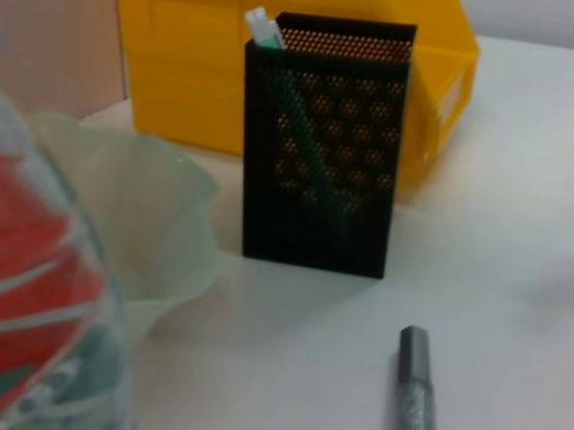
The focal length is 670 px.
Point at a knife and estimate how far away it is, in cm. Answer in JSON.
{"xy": [412, 386], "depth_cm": 24.4}
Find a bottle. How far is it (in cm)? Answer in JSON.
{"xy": [11, 266], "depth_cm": 10.0}
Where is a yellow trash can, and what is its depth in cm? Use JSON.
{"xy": [187, 44], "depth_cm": 41.8}
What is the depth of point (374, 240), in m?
0.318
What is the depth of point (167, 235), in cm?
28.9
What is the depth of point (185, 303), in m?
0.304
